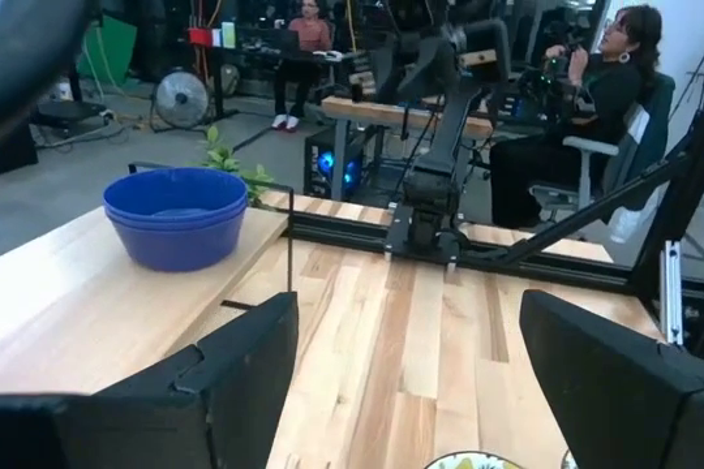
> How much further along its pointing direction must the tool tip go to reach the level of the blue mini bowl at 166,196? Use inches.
approx. 13 in
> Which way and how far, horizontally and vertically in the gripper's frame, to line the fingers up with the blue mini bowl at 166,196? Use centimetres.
left by 23 cm, down by 5 cm
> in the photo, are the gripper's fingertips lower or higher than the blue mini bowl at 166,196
lower
